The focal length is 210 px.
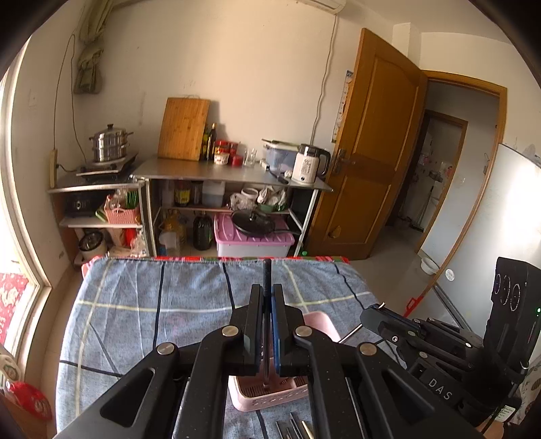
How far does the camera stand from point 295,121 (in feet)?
4.589

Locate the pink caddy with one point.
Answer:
(318, 323)

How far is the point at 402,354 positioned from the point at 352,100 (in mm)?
1423

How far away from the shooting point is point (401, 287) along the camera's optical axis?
171.7 centimetres

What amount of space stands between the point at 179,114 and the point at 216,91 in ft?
0.998

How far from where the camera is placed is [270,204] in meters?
1.572

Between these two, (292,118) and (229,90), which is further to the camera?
(292,118)

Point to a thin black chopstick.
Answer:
(267, 274)

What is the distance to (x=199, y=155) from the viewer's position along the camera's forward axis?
50.83 inches

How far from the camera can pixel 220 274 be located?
0.502 meters

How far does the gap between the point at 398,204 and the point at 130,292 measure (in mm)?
3498

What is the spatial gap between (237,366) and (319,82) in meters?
1.760

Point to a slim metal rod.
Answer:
(350, 333)

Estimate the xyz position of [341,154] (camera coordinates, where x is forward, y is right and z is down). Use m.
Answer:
(1.260, 0.494, -0.553)

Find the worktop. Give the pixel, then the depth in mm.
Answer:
(152, 304), 381 mm

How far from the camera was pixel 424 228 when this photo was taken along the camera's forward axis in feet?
10.420

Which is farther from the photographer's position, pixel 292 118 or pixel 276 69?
pixel 292 118

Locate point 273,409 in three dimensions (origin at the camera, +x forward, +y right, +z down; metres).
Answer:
(0.256, 0.009, 0.286)

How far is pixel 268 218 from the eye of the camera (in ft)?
4.718

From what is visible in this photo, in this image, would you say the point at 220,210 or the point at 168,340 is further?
the point at 220,210

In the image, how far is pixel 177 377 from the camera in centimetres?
5.9
